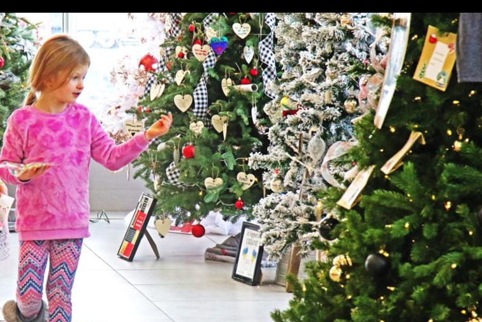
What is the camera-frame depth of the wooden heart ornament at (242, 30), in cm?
1090.5
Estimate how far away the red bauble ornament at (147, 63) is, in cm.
1240.8
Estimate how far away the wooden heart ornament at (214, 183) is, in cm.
1100.8
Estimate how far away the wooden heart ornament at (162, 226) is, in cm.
1206.8
